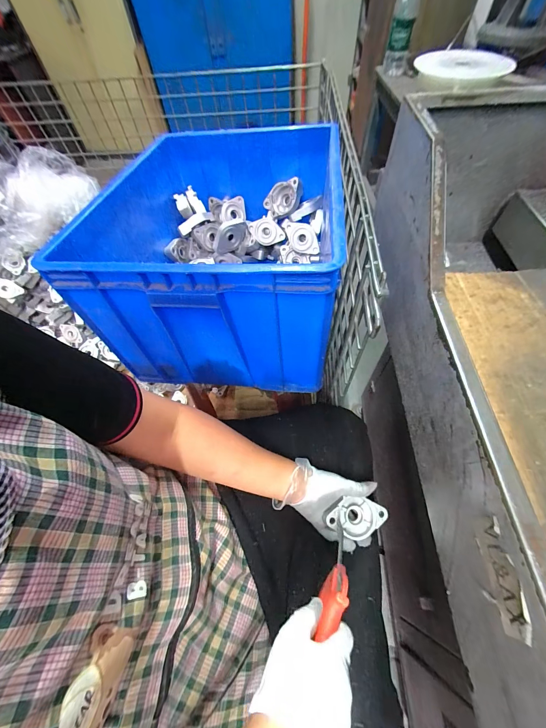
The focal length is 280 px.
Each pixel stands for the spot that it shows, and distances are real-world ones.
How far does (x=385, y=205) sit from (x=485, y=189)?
7.96 inches

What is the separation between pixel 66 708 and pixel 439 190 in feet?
1.86

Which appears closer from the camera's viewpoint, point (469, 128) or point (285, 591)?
point (285, 591)

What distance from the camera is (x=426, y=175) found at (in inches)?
13.90

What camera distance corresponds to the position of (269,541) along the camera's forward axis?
422 mm

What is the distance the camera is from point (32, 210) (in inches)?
38.36

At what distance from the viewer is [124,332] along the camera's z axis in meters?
0.47

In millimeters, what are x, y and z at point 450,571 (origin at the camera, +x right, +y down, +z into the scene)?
(187, 219, 294)

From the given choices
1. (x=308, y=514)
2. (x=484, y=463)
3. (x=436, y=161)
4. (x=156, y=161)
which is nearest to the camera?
(x=484, y=463)

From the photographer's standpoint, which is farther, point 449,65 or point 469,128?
point 449,65

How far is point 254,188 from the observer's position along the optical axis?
75.7 cm

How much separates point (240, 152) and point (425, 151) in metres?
0.48

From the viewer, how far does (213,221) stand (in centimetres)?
70.4

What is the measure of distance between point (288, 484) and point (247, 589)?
14.4 cm

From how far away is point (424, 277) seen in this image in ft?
1.16

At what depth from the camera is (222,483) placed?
40.8 cm

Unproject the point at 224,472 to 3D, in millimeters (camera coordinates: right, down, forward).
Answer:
(-67, 153, 391)

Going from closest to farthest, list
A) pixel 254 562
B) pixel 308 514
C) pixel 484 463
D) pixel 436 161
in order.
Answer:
1. pixel 484 463
2. pixel 436 161
3. pixel 254 562
4. pixel 308 514

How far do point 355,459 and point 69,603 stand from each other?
410mm

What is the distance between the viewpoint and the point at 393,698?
409mm

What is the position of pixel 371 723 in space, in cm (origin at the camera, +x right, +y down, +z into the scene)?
(13.5, 49.2, 38.1)

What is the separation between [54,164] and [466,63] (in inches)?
60.88
